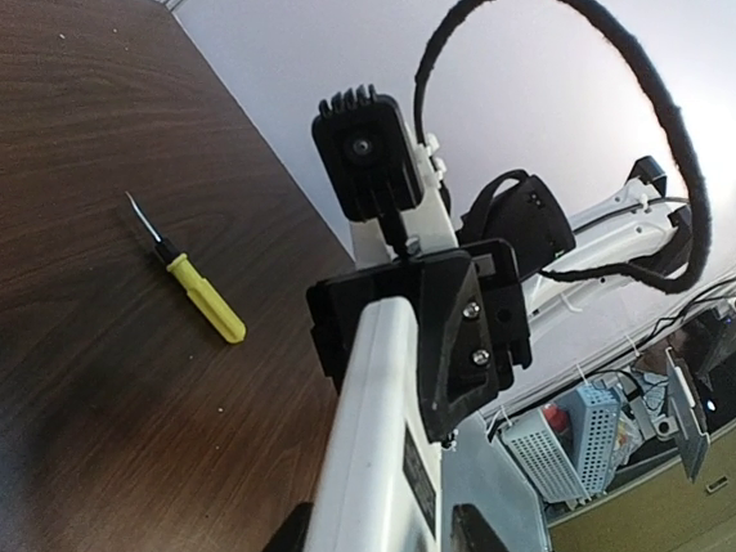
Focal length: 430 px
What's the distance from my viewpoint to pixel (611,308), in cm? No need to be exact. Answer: 70 cm
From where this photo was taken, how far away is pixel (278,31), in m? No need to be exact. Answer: 0.65 m
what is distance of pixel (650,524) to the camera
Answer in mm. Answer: 1917 mm
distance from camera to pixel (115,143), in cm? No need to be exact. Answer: 33 cm
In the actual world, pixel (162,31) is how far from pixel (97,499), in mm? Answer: 633 mm
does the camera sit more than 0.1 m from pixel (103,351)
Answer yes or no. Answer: yes
